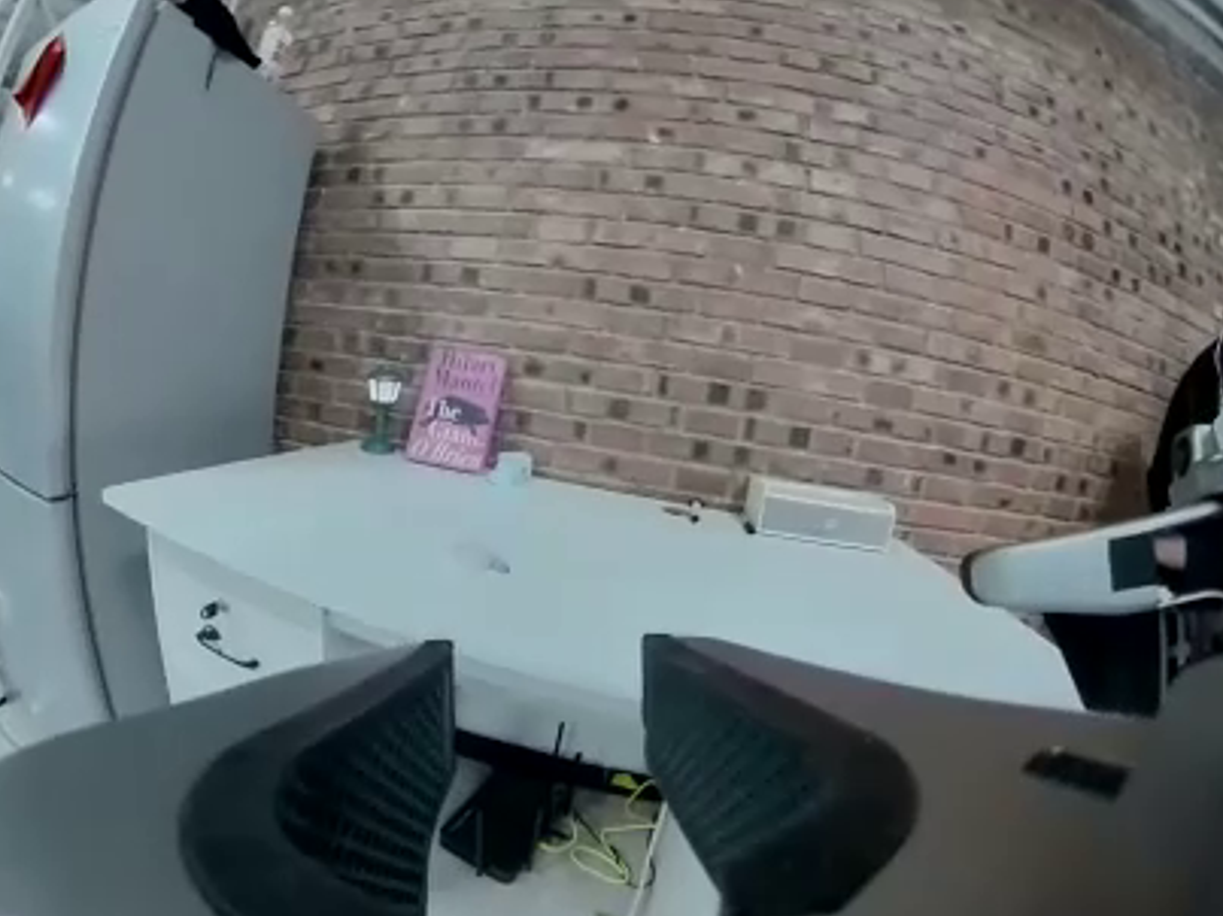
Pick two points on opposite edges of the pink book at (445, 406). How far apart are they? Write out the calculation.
Physical size ≈ 16.5 cm
Edge pixels: (417, 402), (495, 415)
Size in pixels = √((495 − 417)² + (415 − 402)²) = 79 px
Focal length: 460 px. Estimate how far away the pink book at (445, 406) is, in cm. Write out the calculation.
Depth = focal length × physical size ÷ size in pixels = 460 × 16.5 ÷ 79 = 96.1 cm
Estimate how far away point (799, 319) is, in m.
0.840
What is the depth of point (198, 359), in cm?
74.1
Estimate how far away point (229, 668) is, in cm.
48.3
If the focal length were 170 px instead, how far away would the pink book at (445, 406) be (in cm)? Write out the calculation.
Depth = focal length × physical size ÷ size in pixels = 170 × 16.5 ÷ 79 = 35.5 cm
